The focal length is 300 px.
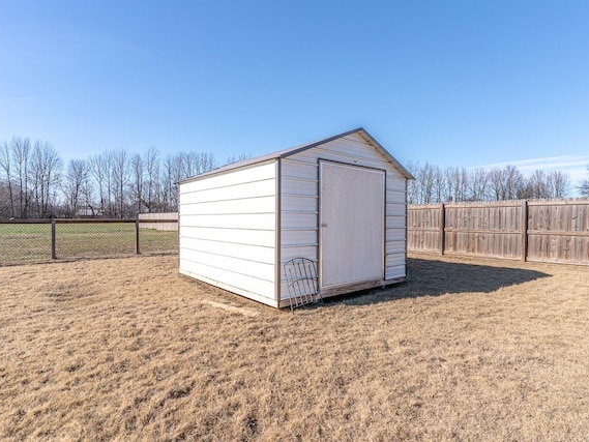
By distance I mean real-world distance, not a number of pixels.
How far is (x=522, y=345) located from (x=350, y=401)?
83.6 inches

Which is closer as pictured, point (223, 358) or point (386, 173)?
point (223, 358)

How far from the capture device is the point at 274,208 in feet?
14.0

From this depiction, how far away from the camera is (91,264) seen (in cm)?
802

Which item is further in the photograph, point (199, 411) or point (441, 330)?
point (441, 330)

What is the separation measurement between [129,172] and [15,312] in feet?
124

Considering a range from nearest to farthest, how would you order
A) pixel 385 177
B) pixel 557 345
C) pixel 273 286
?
pixel 557 345, pixel 273 286, pixel 385 177

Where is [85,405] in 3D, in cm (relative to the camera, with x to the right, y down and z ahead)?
(-136, 121, 204)

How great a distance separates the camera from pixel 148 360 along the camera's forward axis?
2.70 metres

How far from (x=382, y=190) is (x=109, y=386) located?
186 inches

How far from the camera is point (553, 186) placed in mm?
26581

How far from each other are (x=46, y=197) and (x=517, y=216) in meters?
42.6

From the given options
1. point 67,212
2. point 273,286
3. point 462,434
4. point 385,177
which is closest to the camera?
point 462,434

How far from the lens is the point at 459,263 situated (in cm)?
844

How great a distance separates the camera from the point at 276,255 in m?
4.22

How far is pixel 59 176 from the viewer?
35.1m

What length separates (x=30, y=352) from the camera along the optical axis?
2861 millimetres

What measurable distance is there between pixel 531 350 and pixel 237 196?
167 inches

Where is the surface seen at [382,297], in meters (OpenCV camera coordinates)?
(1.45, 1.26, 4.92)

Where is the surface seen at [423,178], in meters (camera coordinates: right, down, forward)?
(12.44, -4.06, 28.63)

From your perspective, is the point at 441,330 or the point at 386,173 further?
the point at 386,173

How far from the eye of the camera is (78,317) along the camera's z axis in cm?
391

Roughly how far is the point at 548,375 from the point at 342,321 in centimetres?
202
